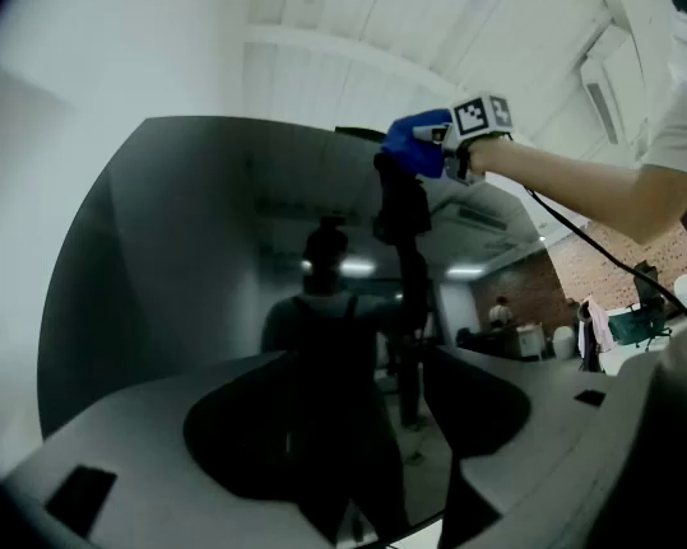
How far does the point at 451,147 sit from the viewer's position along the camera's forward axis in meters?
0.252

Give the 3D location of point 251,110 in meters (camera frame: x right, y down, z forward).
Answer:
(-0.756, -1.241, 1.134)

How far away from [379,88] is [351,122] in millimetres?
363

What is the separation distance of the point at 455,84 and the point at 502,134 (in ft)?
5.037

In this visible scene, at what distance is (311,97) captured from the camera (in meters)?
1.105

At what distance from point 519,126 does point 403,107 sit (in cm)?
127.9

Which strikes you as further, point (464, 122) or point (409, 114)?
point (409, 114)

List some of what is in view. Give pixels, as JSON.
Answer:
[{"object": "cloth", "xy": [412, 145]}, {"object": "screen", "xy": [189, 261]}]

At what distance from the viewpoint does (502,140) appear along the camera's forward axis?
7.43 inches

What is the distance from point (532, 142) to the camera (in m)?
1.226

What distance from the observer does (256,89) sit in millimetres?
993

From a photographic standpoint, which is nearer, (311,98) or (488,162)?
(488,162)

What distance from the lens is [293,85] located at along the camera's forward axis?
39.68 inches

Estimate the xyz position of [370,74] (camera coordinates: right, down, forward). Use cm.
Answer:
(14.5, -140.7, 94.0)

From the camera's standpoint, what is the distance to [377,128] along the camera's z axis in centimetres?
136.0

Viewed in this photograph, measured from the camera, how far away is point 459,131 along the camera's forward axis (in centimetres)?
21.9

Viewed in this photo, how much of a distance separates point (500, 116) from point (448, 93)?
1541 millimetres

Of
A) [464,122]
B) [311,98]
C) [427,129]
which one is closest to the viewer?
[464,122]
